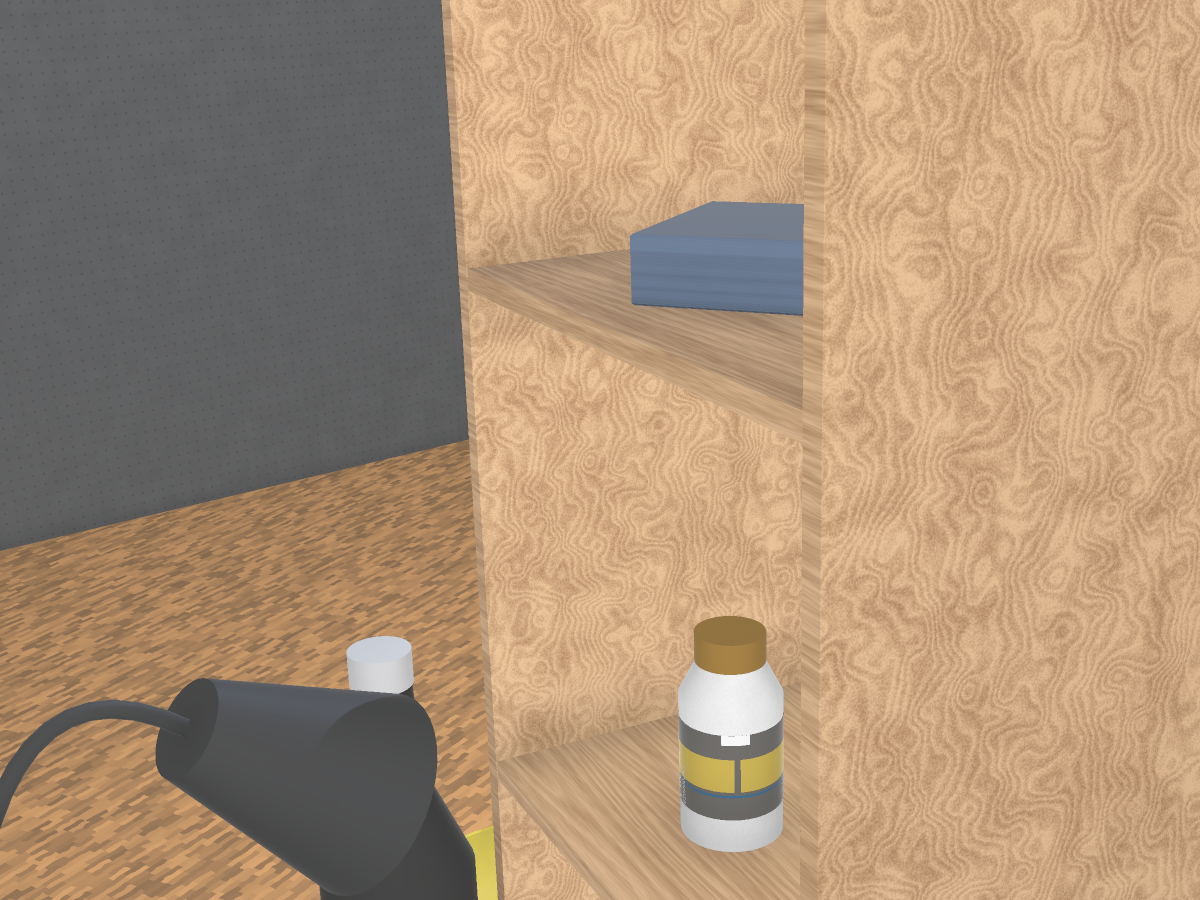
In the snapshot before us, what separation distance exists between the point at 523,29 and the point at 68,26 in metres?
3.032

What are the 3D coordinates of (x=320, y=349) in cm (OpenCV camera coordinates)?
(-71.0, -25.5, 388.9)

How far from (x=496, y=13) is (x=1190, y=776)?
394 mm

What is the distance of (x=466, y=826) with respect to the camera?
7.582ft

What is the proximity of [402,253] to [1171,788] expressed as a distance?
3573 millimetres

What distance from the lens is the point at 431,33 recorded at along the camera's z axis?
3.879 metres

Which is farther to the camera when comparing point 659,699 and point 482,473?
point 659,699

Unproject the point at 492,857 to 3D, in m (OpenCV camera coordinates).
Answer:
(-0.073, 0.277, 1.041)

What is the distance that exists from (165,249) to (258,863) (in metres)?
1.804

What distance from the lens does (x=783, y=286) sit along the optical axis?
54.1 cm

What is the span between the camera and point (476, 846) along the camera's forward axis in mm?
1038

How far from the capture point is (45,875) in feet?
7.292

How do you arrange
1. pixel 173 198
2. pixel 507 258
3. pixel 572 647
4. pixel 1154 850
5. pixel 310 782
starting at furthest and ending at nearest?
pixel 173 198
pixel 572 647
pixel 507 258
pixel 310 782
pixel 1154 850

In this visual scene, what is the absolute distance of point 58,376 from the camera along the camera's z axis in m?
3.504

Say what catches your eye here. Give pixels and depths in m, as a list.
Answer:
- box (722,259): 0.548 m

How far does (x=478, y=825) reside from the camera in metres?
2.312

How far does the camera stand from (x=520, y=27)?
2.080 ft

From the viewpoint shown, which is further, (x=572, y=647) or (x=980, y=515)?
(x=572, y=647)
